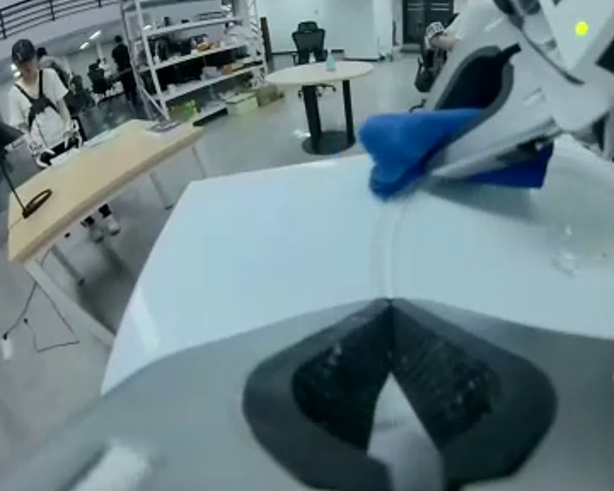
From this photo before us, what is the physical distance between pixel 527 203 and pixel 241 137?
10.637 feet

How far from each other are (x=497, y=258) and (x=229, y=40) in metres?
4.429

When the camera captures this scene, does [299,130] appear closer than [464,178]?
No

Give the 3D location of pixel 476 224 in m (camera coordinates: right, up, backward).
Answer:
(0.103, 0.009, -0.135)

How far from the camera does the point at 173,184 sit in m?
2.400

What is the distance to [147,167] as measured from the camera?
1049 mm

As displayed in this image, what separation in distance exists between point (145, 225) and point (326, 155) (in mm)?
1631

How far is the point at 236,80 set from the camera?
387.1 centimetres

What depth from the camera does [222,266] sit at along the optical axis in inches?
7.09

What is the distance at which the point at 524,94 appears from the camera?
0.252ft

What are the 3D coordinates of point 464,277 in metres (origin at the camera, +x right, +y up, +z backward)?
(0.085, -0.022, -0.127)

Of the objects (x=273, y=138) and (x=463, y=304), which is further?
(x=273, y=138)

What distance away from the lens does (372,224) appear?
0.511 feet

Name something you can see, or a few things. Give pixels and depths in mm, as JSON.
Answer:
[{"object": "cloth", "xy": [418, 145], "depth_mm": 138}]

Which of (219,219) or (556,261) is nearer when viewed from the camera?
(556,261)

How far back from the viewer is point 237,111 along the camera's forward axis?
3.554 meters

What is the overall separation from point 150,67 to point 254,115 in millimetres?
1530

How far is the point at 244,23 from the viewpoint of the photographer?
315.5 cm
